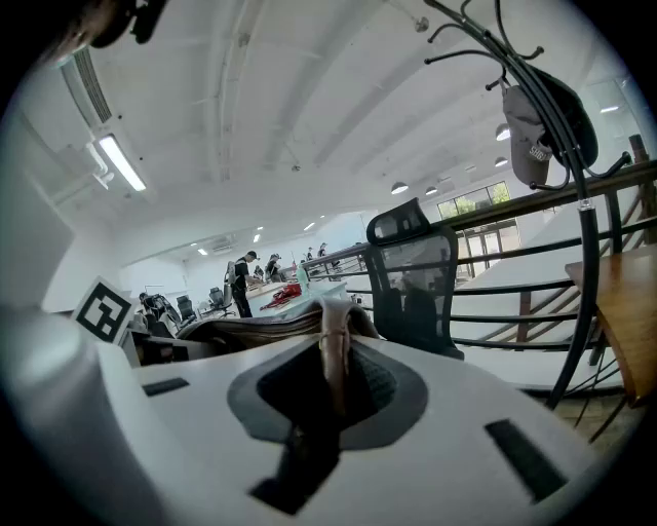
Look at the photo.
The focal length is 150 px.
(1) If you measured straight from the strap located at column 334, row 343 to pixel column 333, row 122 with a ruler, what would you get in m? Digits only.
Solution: 3.81
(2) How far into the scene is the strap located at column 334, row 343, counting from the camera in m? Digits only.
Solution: 0.09
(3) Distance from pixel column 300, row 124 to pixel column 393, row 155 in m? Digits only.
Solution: 2.58
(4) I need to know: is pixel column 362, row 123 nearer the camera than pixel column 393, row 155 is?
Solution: Yes
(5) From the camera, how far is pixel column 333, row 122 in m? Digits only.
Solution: 2.59
